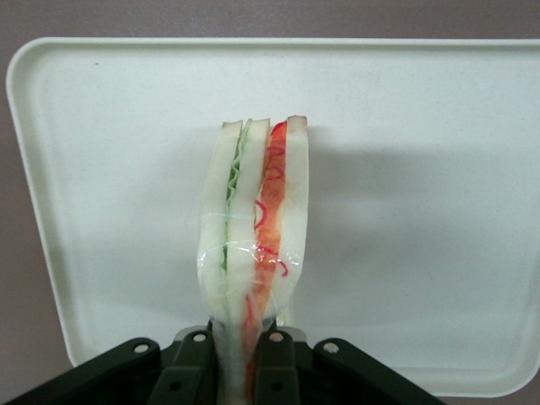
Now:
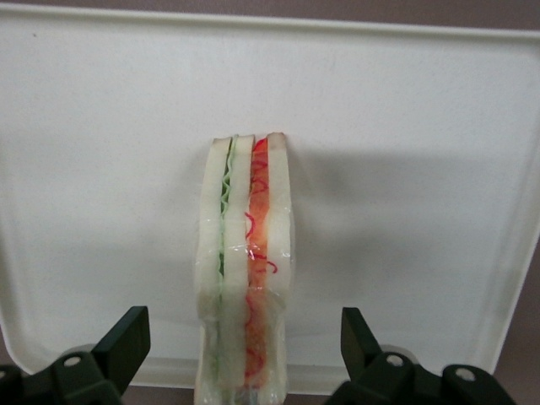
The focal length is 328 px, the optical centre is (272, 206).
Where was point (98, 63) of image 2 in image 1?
[153, 86]
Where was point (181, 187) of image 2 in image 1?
hidden
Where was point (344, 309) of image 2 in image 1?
on the gripper
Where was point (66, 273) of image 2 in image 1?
[120, 281]
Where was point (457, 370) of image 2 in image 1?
on the gripper
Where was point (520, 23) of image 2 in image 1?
out of view
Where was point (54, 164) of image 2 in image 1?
[111, 180]
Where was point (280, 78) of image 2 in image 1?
[323, 95]
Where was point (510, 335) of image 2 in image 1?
out of view
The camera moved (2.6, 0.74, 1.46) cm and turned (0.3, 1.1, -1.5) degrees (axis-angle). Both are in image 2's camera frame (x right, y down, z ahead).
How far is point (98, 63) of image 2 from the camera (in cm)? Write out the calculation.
Same point in image 1: (153, 86)
Lens distortion: small
Without the rotation = (153, 86) rotated by (-0.3, -1.1, 1.5) degrees = (149, 84)
Parallax in x = 149 - 98 = 51 px
Pixels from centre = 149 - 272 = -123 px
Depth = (focal length × move right - pixels from centre × move ahead) / parallax = (328 × 2.6 - (-123) × 1.46) / 51 = (852.8 - (-179.58)) / 51 = 1032.38 / 51 = 20.2 cm
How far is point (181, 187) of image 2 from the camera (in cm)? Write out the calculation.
Same point in image 1: hidden, so can't triangulate
Depth by eye ≈ 22.1 cm
